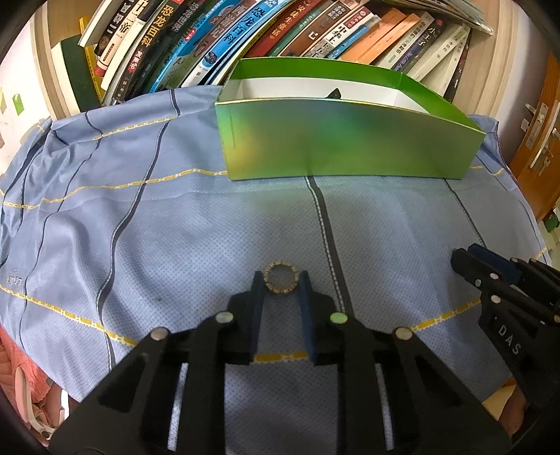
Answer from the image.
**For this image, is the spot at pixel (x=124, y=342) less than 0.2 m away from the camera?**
yes

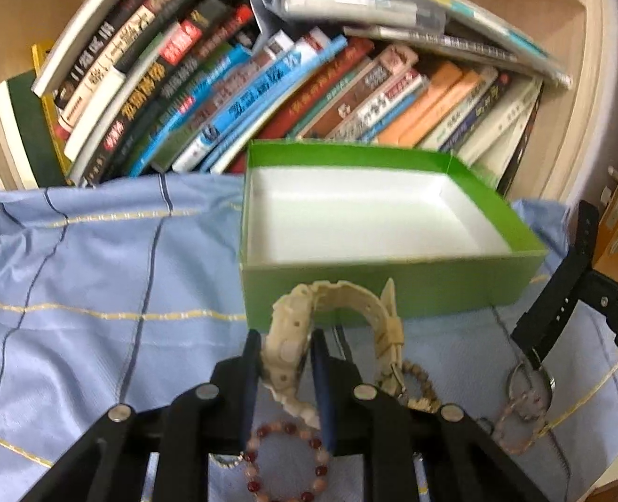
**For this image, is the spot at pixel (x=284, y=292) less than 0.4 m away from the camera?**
yes

